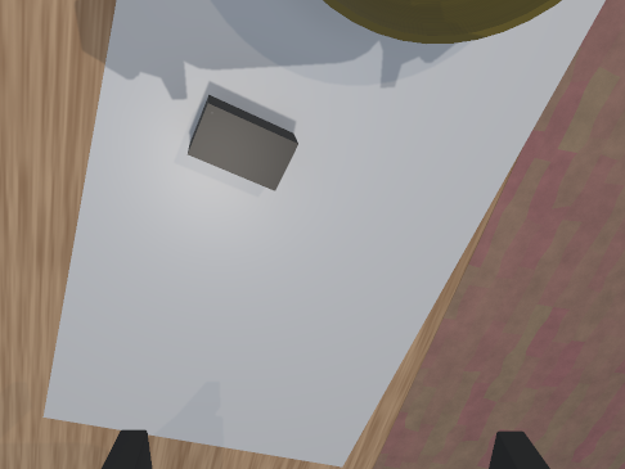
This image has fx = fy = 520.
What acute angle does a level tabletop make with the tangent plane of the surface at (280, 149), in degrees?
0
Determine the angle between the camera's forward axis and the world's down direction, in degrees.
27
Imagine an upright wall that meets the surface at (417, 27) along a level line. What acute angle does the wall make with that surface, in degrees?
28
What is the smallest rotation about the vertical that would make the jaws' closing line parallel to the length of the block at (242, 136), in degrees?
26
